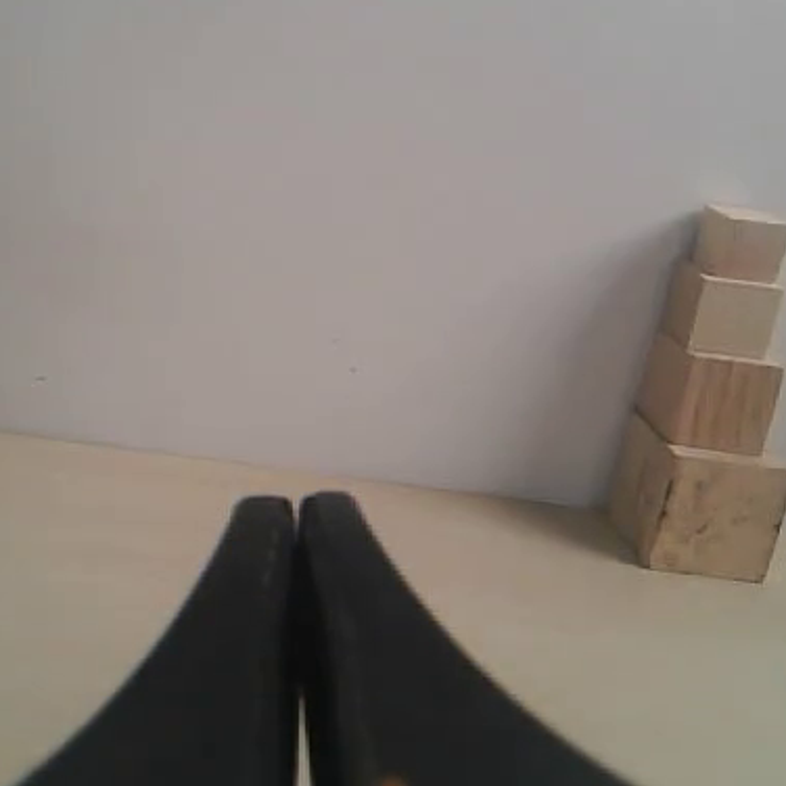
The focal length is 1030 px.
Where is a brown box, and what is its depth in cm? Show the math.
Location: (697, 511)
Endpoints: (674, 568), (713, 451)
Size in the image = sqrt((713 - 674)**2 + (568 - 451)**2) = 123 px
Actual size ~ 8.1 cm
Depth = focal length * actual size / size in the image = 1030 * 8.1 / 123 = 67.8 cm
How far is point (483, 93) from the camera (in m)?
0.645
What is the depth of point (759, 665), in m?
0.575
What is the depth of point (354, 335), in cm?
68.6
